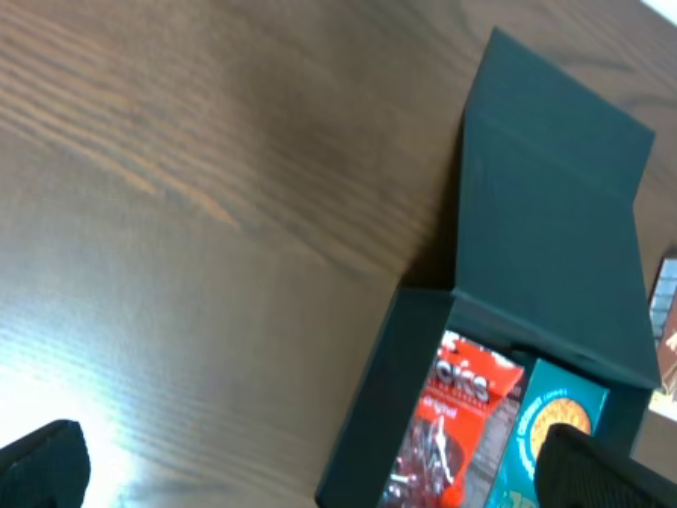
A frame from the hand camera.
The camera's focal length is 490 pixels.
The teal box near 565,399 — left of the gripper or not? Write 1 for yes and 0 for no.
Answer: 0
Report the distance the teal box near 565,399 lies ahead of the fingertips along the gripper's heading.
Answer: 0.24 metres
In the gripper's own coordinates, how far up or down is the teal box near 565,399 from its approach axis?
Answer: down 0.19 metres
